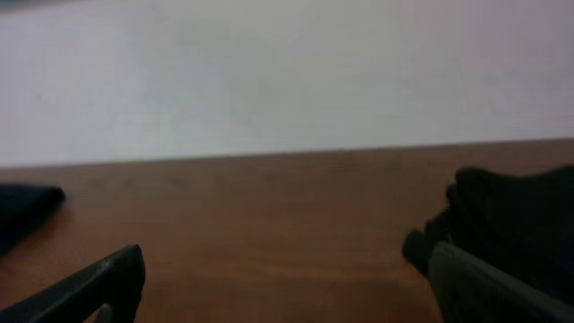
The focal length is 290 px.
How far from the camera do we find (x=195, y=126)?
0.64 metres

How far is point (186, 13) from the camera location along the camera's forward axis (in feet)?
1.77

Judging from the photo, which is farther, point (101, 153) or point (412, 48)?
point (101, 153)

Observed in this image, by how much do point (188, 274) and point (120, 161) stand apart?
0.48 m

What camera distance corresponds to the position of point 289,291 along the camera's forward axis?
315 mm

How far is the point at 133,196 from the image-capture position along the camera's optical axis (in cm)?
55.0

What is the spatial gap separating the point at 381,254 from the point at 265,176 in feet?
0.89

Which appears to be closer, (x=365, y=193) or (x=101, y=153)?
(x=365, y=193)

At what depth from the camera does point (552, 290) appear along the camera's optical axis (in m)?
0.24

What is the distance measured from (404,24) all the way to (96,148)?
72.4cm

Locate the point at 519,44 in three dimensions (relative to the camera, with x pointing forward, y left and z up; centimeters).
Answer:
(47.5, -38.8, 19.1)

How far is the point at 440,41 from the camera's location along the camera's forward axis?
19.37 inches

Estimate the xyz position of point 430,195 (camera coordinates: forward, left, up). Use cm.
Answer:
(43.4, -21.8, -5.2)

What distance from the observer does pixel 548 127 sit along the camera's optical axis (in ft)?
1.71

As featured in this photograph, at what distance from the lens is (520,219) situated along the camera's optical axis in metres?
0.28

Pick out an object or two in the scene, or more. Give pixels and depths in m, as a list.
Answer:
- pale wall [287, 73]: 0.555 m

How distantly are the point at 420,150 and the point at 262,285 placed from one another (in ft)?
1.34
